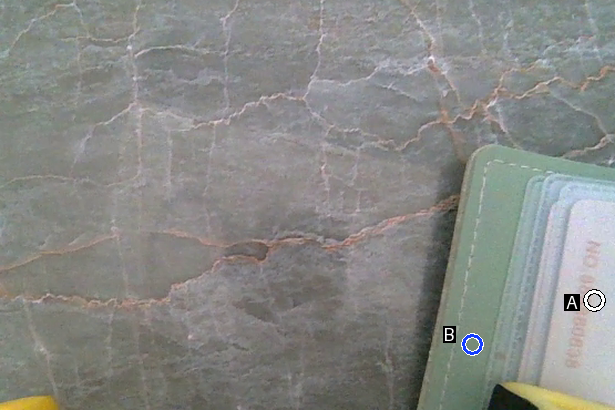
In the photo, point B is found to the right of the gripper.
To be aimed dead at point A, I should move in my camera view up.
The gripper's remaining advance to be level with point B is 0.5 centimeters.
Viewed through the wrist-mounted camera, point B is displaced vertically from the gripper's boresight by 1.3 centimeters up.
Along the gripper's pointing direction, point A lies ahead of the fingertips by 0.9 centimeters.
